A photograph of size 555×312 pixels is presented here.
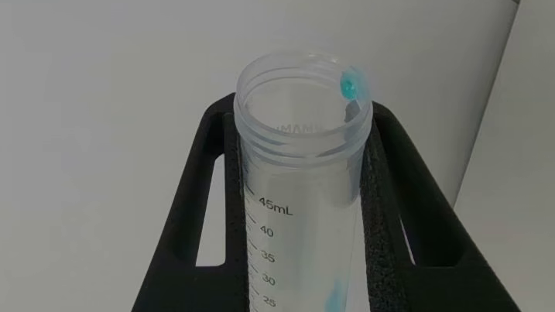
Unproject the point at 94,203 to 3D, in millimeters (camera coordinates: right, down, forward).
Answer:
(-119, 30, 320)

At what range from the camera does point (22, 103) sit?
295mm

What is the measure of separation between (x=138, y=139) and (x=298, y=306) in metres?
0.219

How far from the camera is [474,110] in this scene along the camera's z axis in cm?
44.5

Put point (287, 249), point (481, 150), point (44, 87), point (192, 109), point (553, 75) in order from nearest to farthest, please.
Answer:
point (287, 249) → point (44, 87) → point (192, 109) → point (553, 75) → point (481, 150)

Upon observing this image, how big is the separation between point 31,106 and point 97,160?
52 mm

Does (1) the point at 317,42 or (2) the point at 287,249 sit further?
(1) the point at 317,42

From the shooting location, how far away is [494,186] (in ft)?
1.370

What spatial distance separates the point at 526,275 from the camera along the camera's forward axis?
36.6 centimetres

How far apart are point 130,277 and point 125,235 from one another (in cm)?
3.0

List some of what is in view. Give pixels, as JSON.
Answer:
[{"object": "clear graduated test tube", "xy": [298, 204]}]

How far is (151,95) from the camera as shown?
325 mm

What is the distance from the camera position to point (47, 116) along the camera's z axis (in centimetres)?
30.2

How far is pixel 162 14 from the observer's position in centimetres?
32.0

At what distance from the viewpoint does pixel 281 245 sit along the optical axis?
4.85 inches

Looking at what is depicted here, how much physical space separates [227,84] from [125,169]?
89mm

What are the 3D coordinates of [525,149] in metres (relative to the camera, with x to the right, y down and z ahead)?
(0.194, -0.005, 0.399)

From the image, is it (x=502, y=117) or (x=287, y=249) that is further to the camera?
(x=502, y=117)
